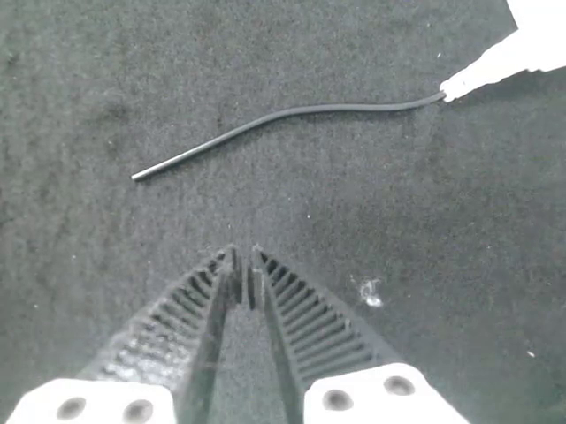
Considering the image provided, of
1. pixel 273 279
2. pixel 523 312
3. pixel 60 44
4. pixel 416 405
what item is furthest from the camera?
pixel 60 44

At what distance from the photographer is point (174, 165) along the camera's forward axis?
163mm

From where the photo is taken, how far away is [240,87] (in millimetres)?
164

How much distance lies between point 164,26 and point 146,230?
0.086 meters

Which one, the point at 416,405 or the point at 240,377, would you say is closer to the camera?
the point at 416,405

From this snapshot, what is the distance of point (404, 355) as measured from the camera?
149 mm

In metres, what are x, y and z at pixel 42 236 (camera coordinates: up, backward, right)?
(-0.012, -0.165, -0.096)

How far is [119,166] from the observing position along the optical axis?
165 mm

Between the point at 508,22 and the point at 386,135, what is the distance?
6.6cm

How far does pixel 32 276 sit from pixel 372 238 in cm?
13.8

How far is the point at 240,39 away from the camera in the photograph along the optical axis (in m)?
0.166

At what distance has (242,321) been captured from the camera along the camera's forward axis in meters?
0.154

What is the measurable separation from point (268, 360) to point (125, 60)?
135 mm

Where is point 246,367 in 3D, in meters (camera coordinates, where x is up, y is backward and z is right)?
(-0.061, -0.153, -0.012)

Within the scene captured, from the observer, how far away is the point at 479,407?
14.4 centimetres

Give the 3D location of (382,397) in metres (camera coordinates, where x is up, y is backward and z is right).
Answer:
(-0.036, -0.076, 0.020)

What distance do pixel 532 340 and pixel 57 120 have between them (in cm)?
20.5

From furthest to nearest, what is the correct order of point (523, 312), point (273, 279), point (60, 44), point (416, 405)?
point (60, 44)
point (523, 312)
point (273, 279)
point (416, 405)

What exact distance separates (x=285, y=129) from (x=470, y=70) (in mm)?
74

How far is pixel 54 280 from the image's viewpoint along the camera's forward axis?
163 mm

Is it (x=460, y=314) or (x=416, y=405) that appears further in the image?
(x=460, y=314)

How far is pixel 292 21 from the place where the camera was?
0.165 m

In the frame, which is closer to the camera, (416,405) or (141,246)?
(416,405)
